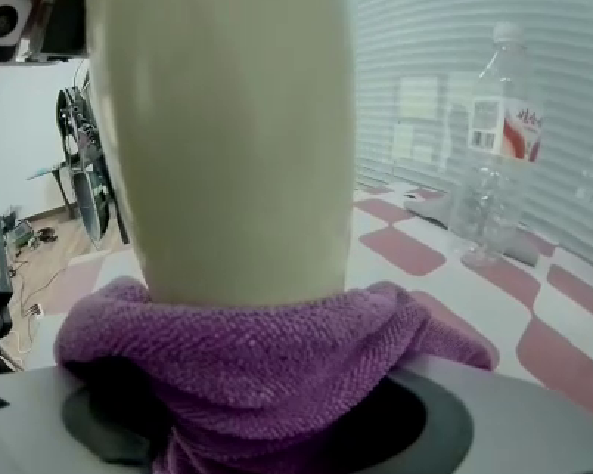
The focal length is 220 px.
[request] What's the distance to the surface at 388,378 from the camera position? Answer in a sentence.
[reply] The depth of the surface at 388,378 is 6.8 cm.
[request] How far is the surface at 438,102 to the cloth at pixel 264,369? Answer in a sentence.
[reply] Measured in 3D, the distance from the surface at 438,102 to the cloth at pixel 264,369 is 51.9 cm.
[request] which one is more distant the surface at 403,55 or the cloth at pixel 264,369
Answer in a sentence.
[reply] Of the surface at 403,55 and the cloth at pixel 264,369, the more remote from the camera is the surface at 403,55.
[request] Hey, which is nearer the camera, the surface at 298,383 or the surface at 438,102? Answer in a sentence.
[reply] In the comparison between the surface at 298,383 and the surface at 438,102, the closer to the camera is the surface at 298,383.
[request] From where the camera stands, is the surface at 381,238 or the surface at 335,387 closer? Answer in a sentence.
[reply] Looking at the surface at 381,238 and the surface at 335,387, what sits nearer the lens is the surface at 335,387.
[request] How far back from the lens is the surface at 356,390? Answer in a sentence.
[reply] Judging by eye, the surface at 356,390 is 6.6 cm from the camera.
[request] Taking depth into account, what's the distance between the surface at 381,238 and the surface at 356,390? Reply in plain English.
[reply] Straight-line distance, the surface at 381,238 to the surface at 356,390: 21.2 cm.
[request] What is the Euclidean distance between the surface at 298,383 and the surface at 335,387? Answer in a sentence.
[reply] The distance separating the surface at 298,383 and the surface at 335,387 is roughly 1.4 cm.
